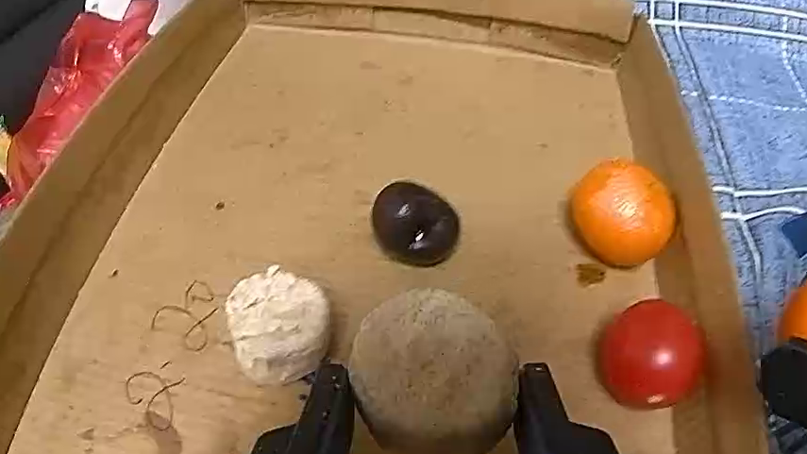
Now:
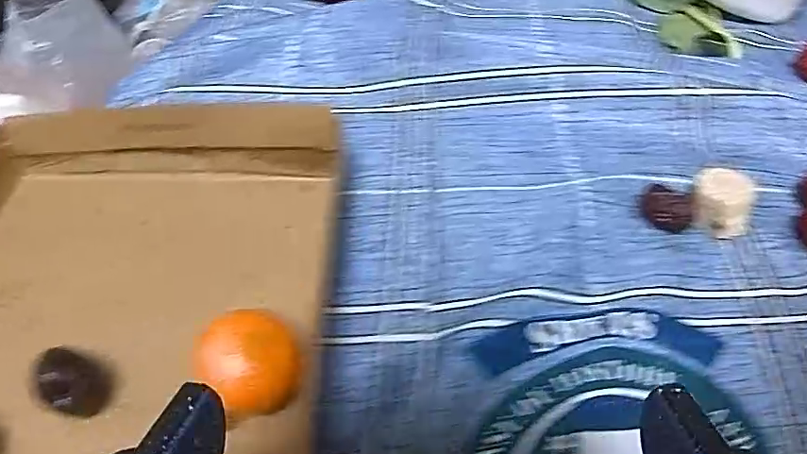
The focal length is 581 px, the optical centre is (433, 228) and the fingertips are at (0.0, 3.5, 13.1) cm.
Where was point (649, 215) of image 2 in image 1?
out of view
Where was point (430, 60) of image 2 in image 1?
out of view
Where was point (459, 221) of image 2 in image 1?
[734, 124]
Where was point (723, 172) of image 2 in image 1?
out of view
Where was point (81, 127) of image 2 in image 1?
out of view
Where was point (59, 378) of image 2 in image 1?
[418, 214]
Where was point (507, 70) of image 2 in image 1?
[740, 4]
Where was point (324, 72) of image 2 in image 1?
out of view
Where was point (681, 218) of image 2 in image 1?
out of view
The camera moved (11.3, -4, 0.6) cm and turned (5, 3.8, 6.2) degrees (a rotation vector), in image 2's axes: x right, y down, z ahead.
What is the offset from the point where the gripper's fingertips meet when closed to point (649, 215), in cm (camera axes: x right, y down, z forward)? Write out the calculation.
In image 1: out of view, so can't triangulate
Depth ≈ 25.5 cm
Right of the camera ≈ 10.0 cm
Down from the camera ≈ -0.6 cm
Offset = (right, down, depth) − fingertips = (10.0, -0.6, 25.5) − (0.0, 3.5, 13.1) = (10.0, -4.1, 12.4) cm
Between the fingers? no
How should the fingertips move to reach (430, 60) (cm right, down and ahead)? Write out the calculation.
In image 1: out of view, so can't triangulate
Depth ≈ 32.5 cm
Right of the camera ≈ -0.1 cm
Down from the camera ≈ -9.6 cm
Offset = (right, down, depth) − fingertips = (-0.1, -9.6, 32.5) − (0.0, 3.5, 13.1) = (-0.1, -13.1, 19.4) cm
Between the fingers? no
